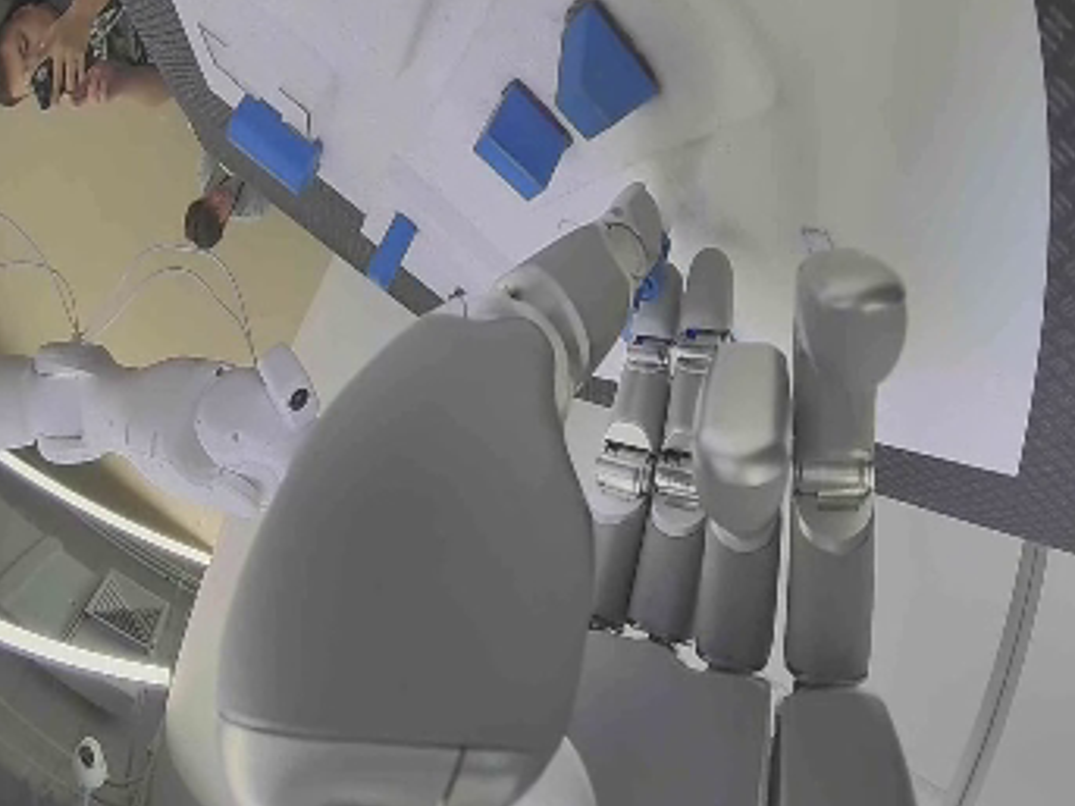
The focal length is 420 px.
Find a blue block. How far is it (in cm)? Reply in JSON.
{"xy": [603, 79], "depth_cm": 8.1}
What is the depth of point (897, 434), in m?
0.158
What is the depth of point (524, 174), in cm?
11.2
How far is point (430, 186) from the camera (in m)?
0.210
